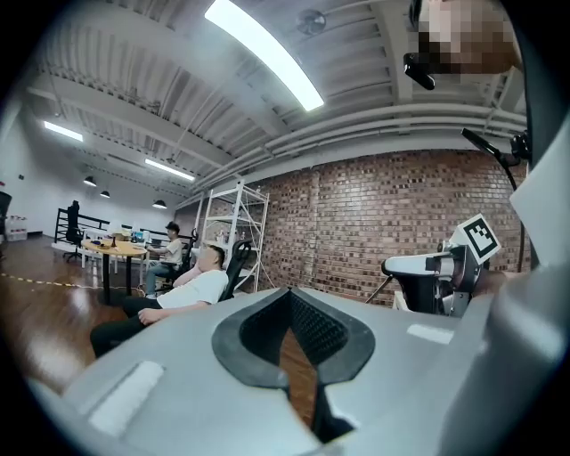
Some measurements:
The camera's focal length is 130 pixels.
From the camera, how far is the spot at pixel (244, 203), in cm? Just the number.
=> 256
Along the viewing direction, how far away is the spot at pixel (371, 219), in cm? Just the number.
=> 136
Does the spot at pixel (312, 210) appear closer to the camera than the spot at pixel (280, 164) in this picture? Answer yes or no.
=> yes
